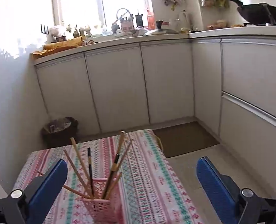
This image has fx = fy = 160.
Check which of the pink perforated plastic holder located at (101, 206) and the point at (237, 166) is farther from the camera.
the point at (237, 166)
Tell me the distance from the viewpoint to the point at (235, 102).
779 millimetres
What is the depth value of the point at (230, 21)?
1182 millimetres
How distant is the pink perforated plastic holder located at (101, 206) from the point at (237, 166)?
870 millimetres
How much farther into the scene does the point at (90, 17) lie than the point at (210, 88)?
501 millimetres
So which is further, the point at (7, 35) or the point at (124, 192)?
the point at (7, 35)
